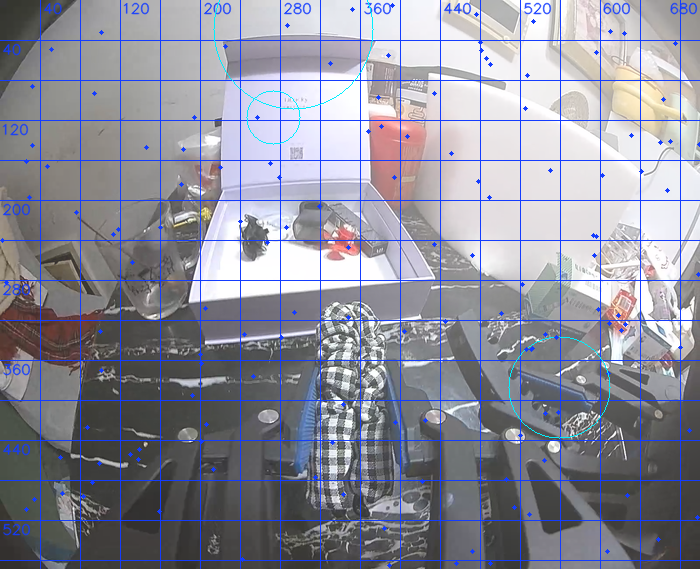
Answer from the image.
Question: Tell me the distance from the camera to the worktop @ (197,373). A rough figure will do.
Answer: Somewhere near 213 millimeters.

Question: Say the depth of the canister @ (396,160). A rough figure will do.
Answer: The canister @ (396,160) sits about 372 millimeters away.

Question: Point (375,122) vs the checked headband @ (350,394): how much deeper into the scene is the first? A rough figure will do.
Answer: 253 millimeters more distance.

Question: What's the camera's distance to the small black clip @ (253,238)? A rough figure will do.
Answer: That's 308 millimeters.

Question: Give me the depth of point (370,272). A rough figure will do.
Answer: Roughly 324 millimeters from the viewpoint.

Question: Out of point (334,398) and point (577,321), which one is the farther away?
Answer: Point (577,321), it's more distant.

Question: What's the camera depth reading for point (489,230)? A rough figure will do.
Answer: About 324 millimeters from the camera.

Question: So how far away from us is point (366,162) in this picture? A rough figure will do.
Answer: It's roughly 376 millimeters from the lens.

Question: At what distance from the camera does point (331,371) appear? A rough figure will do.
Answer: Point (331,371) sits about 101 millimeters away.

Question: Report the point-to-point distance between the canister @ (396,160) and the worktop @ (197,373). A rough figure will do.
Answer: Best guess: 386 millimeters.

